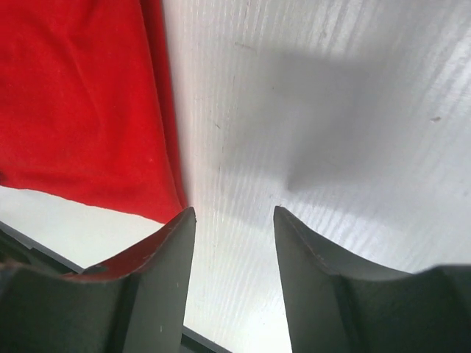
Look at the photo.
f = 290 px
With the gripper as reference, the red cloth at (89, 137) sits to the left.
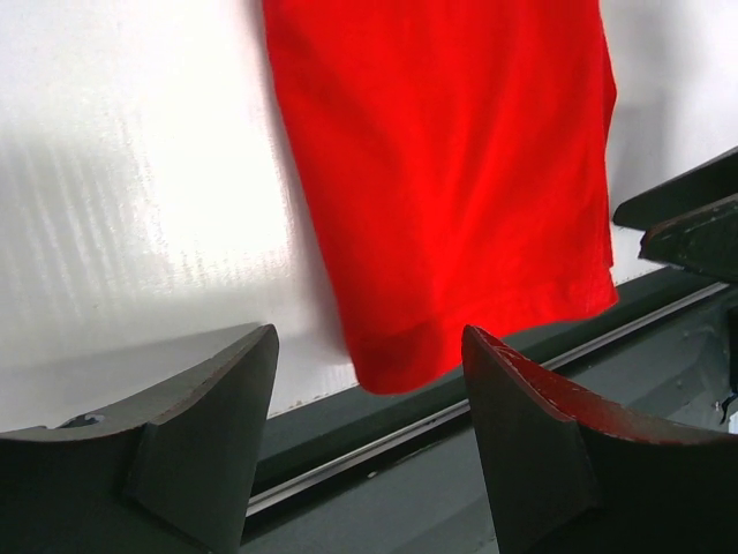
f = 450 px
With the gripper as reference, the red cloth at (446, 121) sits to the right.
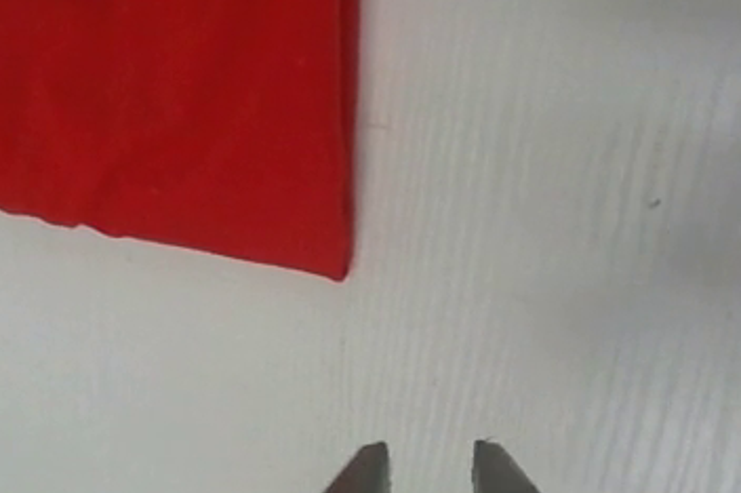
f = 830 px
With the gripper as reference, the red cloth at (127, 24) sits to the left.
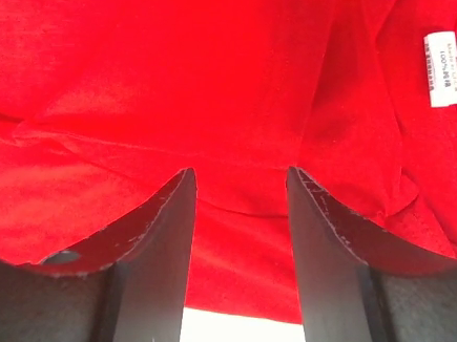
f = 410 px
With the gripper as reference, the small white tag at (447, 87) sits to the right.
